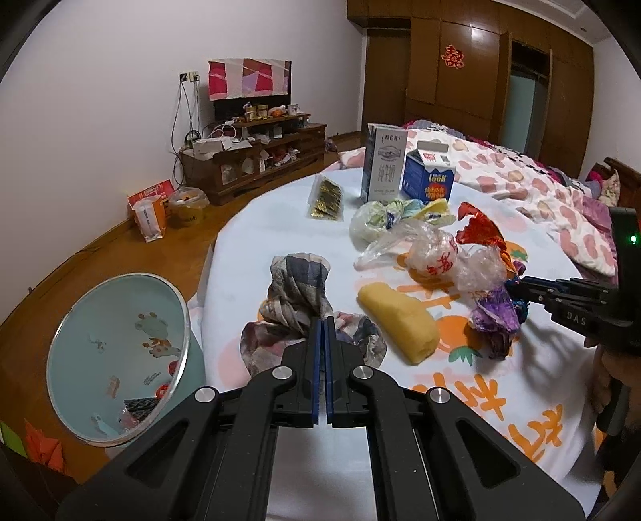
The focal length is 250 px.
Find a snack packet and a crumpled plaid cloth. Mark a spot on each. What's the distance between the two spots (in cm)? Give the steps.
Snack packet: pixel (327, 198), depth ≈ 35.1 cm
Crumpled plaid cloth: pixel (299, 293), depth ≈ 12.7 cm
Gap in the image plane ≈ 11.1 cm
Depth gap = 35.1 − 12.7 = 22.4 cm
Distance = √(gap in the image plane² + depth gap²) = √(11.1² + 22.4²) = 25.0 cm
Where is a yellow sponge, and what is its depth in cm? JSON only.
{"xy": [399, 321], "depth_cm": 18.5}
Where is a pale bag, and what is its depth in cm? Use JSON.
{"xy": [373, 219], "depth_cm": 29.8}
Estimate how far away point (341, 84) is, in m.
2.982
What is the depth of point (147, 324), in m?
0.299
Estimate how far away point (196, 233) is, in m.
1.413
